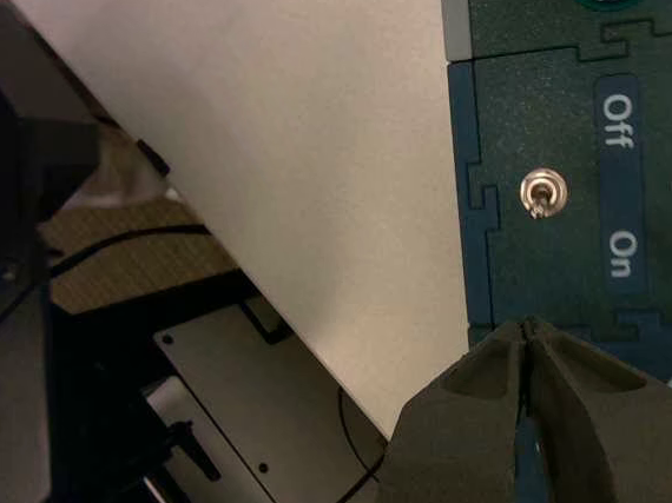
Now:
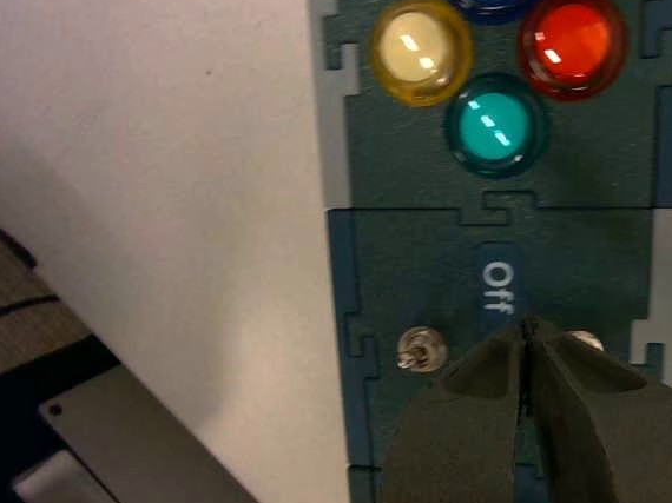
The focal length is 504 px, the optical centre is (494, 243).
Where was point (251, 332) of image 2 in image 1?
[359, 242]
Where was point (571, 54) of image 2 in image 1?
out of view
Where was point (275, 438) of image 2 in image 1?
[381, 348]
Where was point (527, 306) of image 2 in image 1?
[646, 139]
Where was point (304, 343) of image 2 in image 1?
[409, 249]
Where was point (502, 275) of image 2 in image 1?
[622, 108]
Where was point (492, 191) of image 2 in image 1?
[610, 23]
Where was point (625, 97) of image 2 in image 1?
out of view
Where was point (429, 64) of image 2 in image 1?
out of view
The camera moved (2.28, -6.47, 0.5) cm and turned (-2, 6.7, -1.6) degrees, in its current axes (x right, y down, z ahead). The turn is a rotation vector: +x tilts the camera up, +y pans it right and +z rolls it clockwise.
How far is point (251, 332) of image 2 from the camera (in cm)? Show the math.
Match in image 1: (359, 242)
Lens distortion: small
Without the rotation = (359, 242) rotated by (2, -6.7, 1.6) degrees = (294, 219)
Shift in y = 219 - 332 = -113 px
Pixels from centre = 219 - 243 = -24 px
Depth = (focal length · move down - pixels from centre · move ahead) / shift = (504 · (-6.47) - (-24) · 0.5) / (-113) = (-3260.88 - (-12)) / (-113) = -3248.88 / (-113) = 28.8 cm
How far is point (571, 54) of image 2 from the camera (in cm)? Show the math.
Match in image 1: out of view, so can't triangulate
Depth ≈ 15.0 cm
